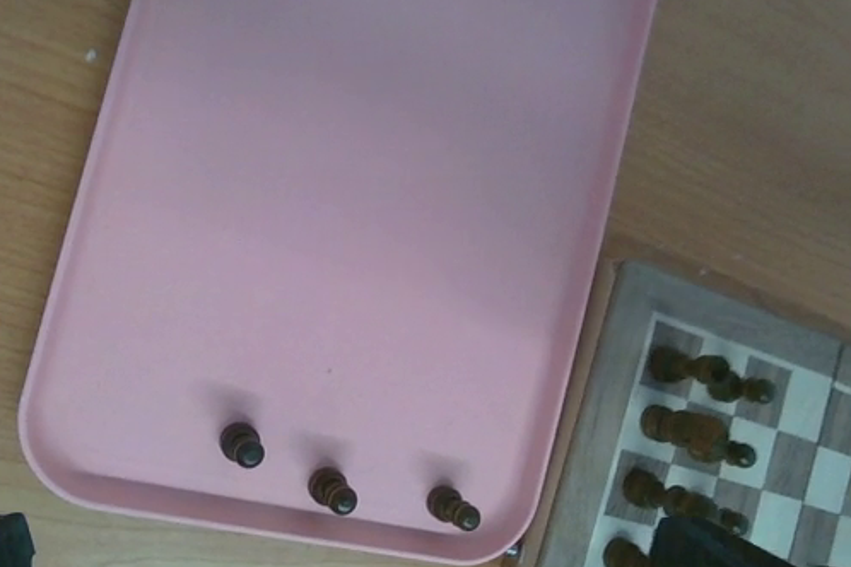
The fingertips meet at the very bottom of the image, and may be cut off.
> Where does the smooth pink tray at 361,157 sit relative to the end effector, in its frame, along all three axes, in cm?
Right 1 cm / up 1 cm / forward 21 cm.
